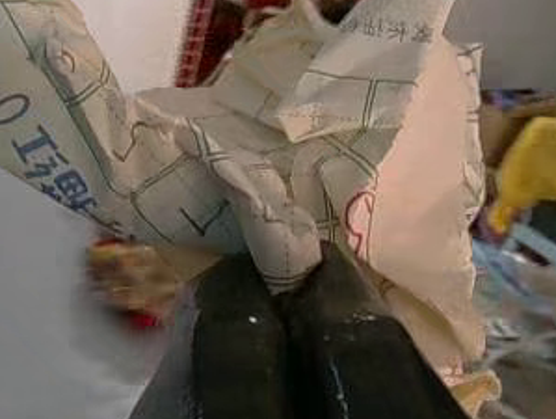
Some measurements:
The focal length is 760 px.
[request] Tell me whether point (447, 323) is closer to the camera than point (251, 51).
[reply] yes
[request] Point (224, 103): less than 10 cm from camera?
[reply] no
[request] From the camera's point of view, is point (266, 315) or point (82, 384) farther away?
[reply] point (82, 384)
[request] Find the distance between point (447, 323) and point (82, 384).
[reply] about 25.3 cm
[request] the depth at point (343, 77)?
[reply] about 12.2 cm
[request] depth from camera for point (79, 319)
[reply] about 39.0 cm
